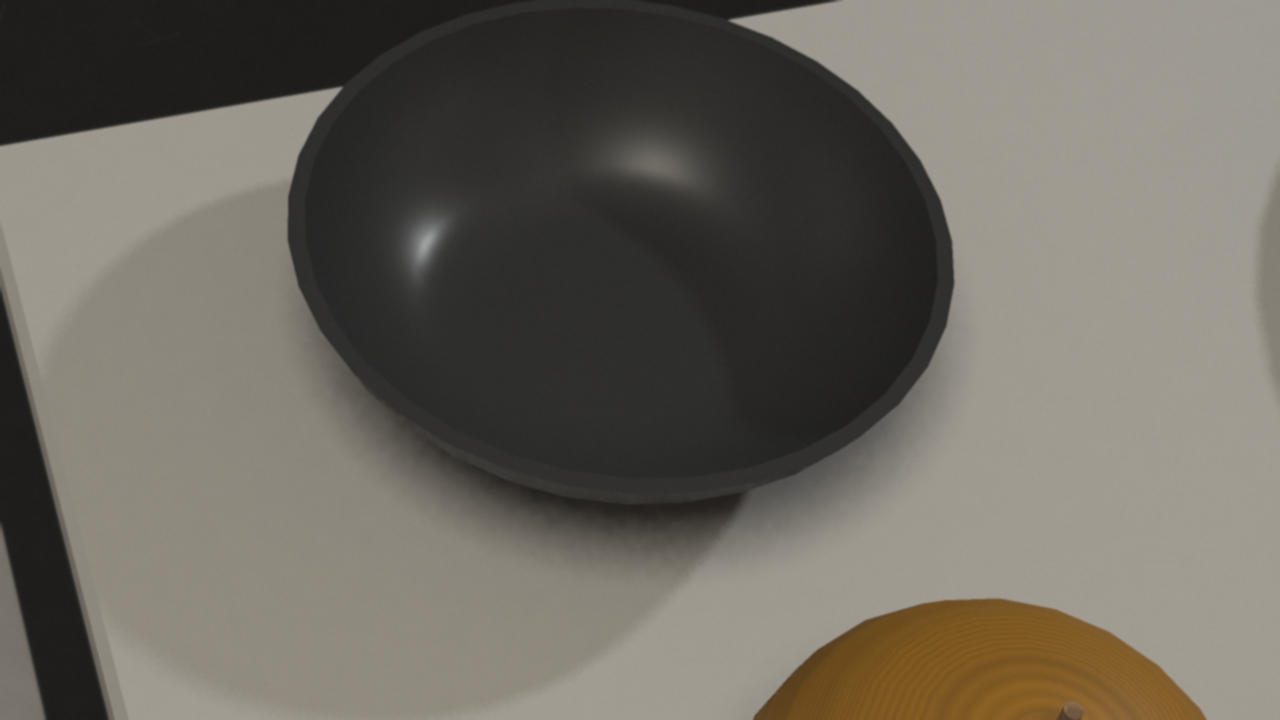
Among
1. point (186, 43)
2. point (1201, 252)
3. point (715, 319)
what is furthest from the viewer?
point (186, 43)

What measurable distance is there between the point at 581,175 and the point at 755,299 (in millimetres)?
44

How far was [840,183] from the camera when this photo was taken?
0.381 metres

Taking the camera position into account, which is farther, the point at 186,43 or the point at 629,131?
the point at 186,43

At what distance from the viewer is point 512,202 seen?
0.387 m

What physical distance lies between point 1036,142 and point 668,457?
4.92 inches

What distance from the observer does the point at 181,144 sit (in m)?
0.393

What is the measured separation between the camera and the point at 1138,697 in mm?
260

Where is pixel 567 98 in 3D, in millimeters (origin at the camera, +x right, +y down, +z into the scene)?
(-14, -52, 391)

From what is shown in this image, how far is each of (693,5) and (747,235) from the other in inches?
8.90

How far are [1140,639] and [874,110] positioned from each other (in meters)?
0.110

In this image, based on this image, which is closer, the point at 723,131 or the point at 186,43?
the point at 723,131

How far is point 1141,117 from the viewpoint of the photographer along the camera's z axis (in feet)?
1.418

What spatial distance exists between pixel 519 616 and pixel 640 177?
0.102m

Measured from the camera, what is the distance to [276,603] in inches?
12.97

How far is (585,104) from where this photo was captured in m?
0.392

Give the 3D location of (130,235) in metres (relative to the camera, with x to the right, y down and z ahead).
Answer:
(-0.097, -0.024, 0.376)

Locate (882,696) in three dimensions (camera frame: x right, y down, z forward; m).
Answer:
(0.032, 0.044, 0.258)

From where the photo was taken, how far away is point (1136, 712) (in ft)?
0.844

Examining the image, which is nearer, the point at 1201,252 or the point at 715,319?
the point at 715,319

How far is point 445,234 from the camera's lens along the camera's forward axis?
37.7cm

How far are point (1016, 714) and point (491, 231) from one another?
6.55 inches

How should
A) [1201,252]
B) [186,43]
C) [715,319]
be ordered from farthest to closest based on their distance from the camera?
[186,43], [1201,252], [715,319]
